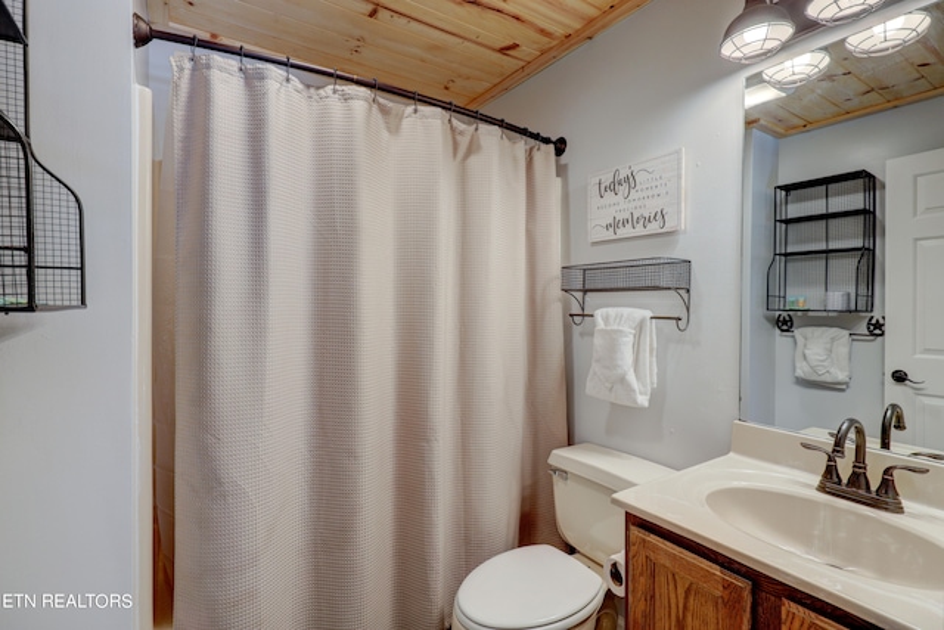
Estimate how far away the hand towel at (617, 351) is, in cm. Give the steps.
Edges: (622, 307), (622, 405)
Physical span ≈ 33.4 cm
Span in pixels = 405 - 307 = 98 px
Focal length ≈ 430 px
Depth = focal length · physical span / span in pixels = 430 · 33.4 / 98 = 146.6 cm
